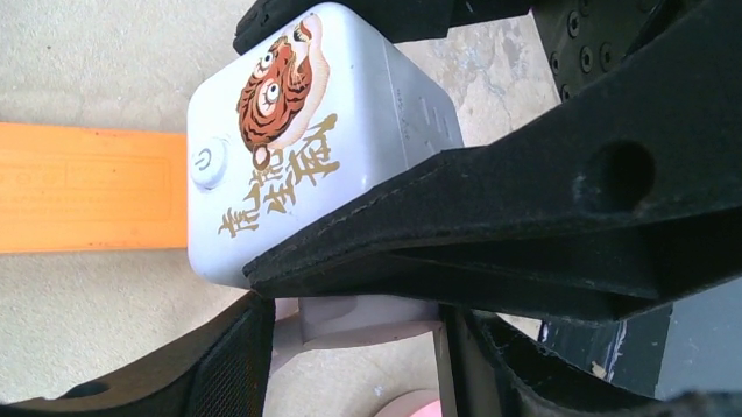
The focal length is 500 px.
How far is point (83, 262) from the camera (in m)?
0.220
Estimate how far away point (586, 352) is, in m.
0.345
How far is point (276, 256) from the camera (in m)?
0.097
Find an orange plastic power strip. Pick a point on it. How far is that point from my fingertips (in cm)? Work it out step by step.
Where the fingertips would meet: at (362, 287), depth ≈ 14.8 cm
Orange plastic power strip: at (2, 188), depth ≈ 18.5 cm
Forward = object depth - fingertip depth = 18.5 - 14.8 = 3.7 cm
Right of the fingertips ≈ -13.7 cm
Down from the fingertips ≈ -3.0 cm
Straight-line distance = sqrt(forward^2 + right^2 + down^2) = sqrt(3.7^2 + (-13.7)^2 + (-3.0)^2) = 14.5 cm
